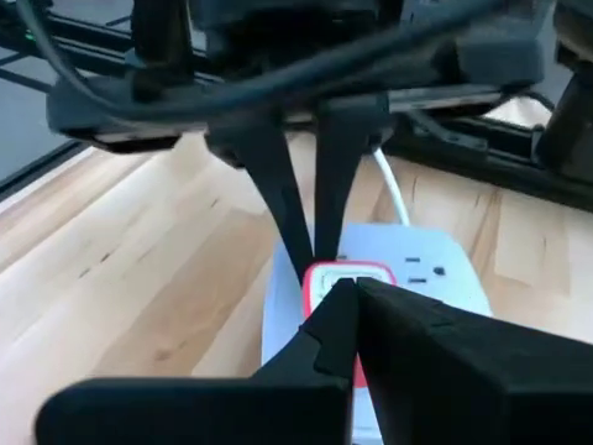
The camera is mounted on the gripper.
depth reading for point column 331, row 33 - 0.15 meters
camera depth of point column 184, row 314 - 0.22 meters
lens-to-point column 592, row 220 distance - 0.29 meters
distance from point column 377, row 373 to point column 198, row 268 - 0.17 meters
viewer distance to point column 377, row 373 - 0.08 meters
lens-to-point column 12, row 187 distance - 0.28 meters
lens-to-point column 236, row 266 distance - 0.24 meters
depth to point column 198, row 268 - 0.24 meters
